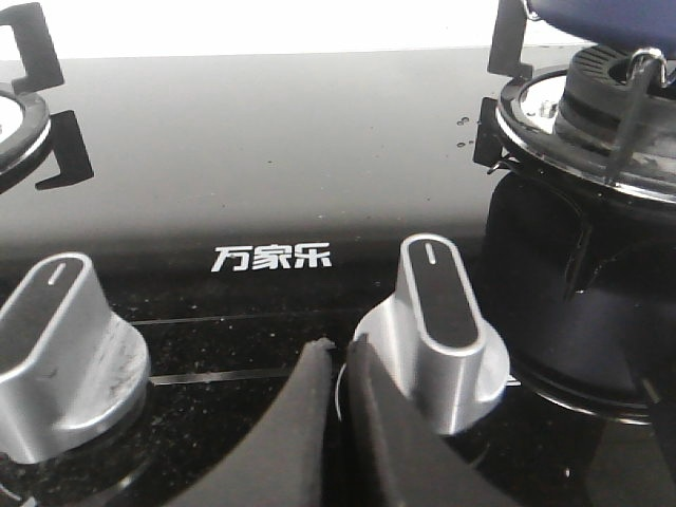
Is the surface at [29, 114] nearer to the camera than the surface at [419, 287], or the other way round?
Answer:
The surface at [419, 287] is closer to the camera.
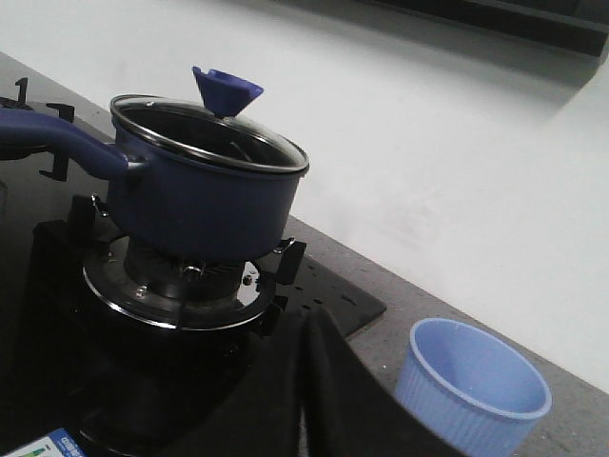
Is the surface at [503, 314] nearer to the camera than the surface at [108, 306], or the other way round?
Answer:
The surface at [108, 306] is closer to the camera.
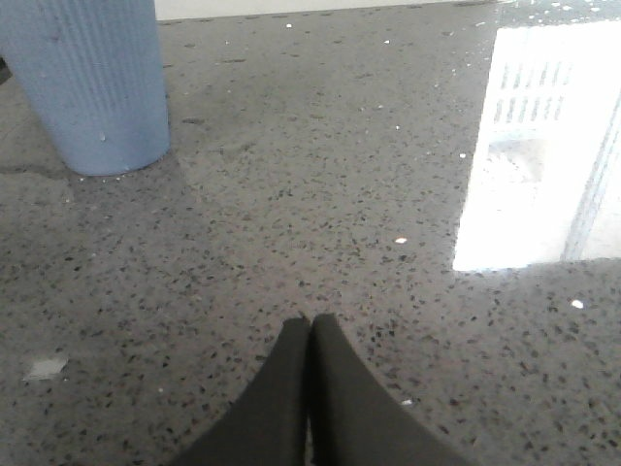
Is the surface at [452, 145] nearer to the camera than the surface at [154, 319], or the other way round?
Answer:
The surface at [154, 319] is closer to the camera.
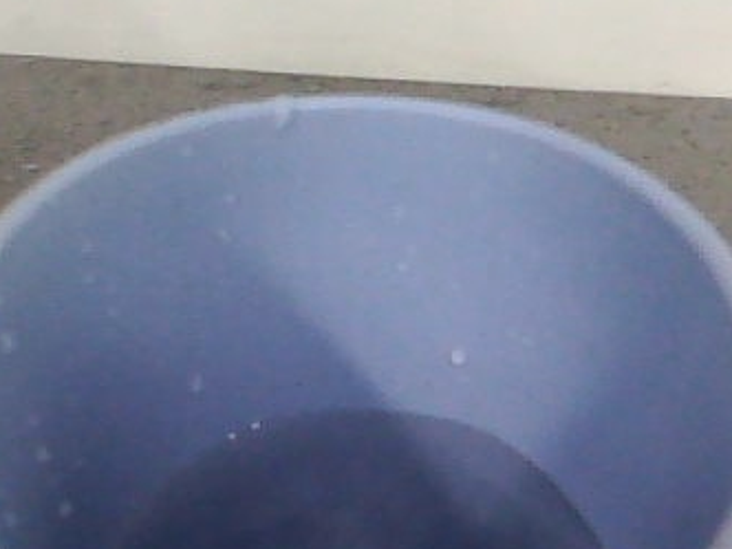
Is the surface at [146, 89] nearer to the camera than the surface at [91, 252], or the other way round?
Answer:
The surface at [91, 252] is closer to the camera.
